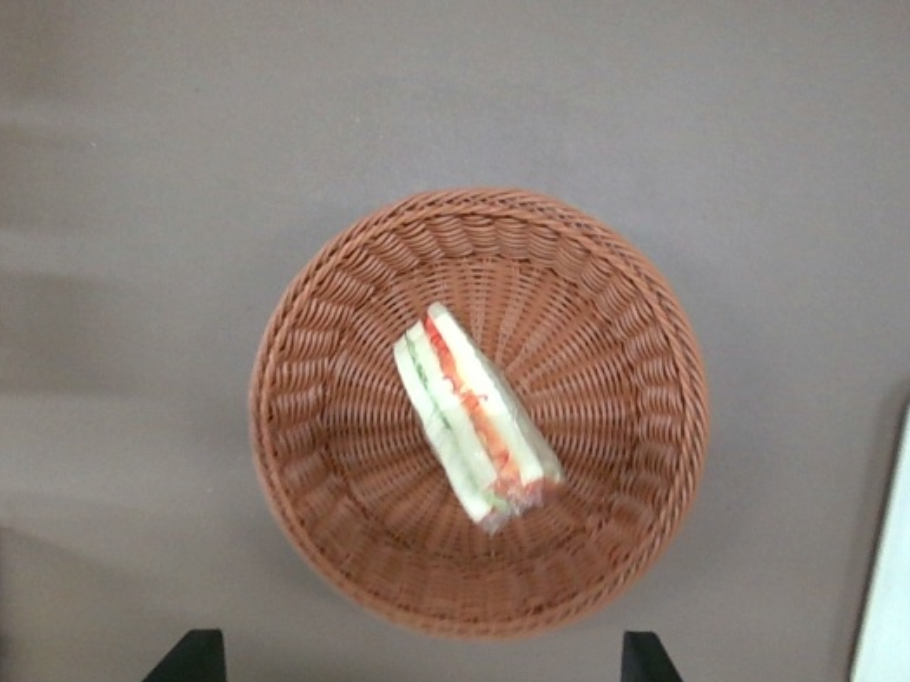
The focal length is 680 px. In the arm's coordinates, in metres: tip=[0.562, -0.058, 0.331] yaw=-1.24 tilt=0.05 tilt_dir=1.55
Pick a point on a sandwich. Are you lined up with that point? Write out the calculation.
Sandwich: pixel (474, 419)
Spot straight below the gripper: (474, 464)
Gap right in the picture ≈ 0.000 m
Gap up in the picture ≈ 0.023 m
Picture right, in the arm's axes = (cos(yaw), sin(yaw)) = (cos(-1.24), sin(-1.24)) = (0.325, -0.946)
Picture up, in the arm's axes = (-sin(yaw), cos(yaw)) = (0.946, 0.325)
Move = gap right × picture right + gap up × picture up = 0.000 × (0.325, -0.946) + 0.023 × (0.946, 0.325) = (0.022, 0.007) m
Goal = tip + move = (0.562, -0.058) + (0.022, 0.007) = (0.584, -0.051) m
Length of the move = √(0.022² + 0.007²) = 0.023 m
Lined up (within 0.02 m)? 0.023 ≥ 0.02, so no
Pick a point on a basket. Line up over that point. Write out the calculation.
Basket: pixel (309, 471)
Spot straight below the gripper: (474, 464)
Gap right in the picture ≈ -0.119 m
Gap up in the picture ≈ -0.025 m
Picture right, in the arm's axes = (cos(yaw), sin(yaw)) = (cos(-1.24), sin(-1.24)) = (0.325, -0.946)
Picture up, in the arm's axes = (-sin(yaw), cos(yaw)) = (0.946, 0.325)
Move = gap right × picture right + gap up × picture up = -0.119 × (0.325, -0.946) + (-0.025) × (0.946, 0.325) = (-0.062, 0.104) m
Goal = tip + move = (0.562, -0.058) + (-0.062, 0.104) = (0.500, 0.046) m
Length of the move = √((-0.062)² + 0.104²) = 0.121 m
Lined up before the move (within 0.02 m)? 0.121 ≥ 0.02, so no
